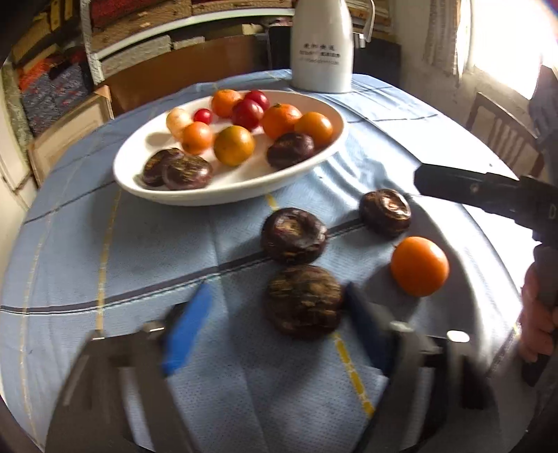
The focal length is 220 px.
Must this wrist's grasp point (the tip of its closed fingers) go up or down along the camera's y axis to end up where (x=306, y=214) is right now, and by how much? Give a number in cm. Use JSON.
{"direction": "up", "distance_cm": 4.4}

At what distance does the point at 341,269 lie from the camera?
0.134 m

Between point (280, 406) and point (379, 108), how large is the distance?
17.66 inches

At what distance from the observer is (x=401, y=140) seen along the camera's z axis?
9.66 inches

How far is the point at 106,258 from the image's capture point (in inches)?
5.67

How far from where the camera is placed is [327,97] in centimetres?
35.4

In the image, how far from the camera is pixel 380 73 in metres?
1.015

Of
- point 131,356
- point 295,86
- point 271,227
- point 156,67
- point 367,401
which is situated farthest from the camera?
point 156,67

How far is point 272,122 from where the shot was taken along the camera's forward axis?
199mm

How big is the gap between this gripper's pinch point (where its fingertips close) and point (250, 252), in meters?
0.029

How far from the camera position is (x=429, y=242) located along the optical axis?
0.108m

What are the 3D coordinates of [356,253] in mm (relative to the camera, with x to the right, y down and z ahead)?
(56, 16, 141)

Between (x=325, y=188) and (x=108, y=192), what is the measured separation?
250 mm

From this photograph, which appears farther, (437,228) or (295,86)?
(295,86)

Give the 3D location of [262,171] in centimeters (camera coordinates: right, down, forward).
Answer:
(-1.2, -5.1, 18.6)

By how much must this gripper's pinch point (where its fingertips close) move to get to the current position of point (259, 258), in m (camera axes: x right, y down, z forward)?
(-0.010, -0.016, 0.012)

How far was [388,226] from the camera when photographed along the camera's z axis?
138 millimetres

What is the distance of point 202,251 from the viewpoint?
0.148 metres

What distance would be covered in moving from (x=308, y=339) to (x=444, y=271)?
9.1 cm

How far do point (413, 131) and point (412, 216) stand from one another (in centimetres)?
21.5

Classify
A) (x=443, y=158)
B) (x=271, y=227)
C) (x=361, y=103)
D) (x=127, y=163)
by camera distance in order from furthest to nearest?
(x=361, y=103), (x=443, y=158), (x=127, y=163), (x=271, y=227)

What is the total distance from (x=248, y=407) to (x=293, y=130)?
22.6 cm

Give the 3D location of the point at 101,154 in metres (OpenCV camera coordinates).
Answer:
(-0.316, -0.135, 0.277)

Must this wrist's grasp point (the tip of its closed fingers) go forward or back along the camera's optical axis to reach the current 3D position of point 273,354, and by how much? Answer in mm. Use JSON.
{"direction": "back", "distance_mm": 27}

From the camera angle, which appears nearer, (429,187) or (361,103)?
(429,187)

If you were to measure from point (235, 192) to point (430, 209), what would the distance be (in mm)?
174

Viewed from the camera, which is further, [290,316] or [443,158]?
[443,158]
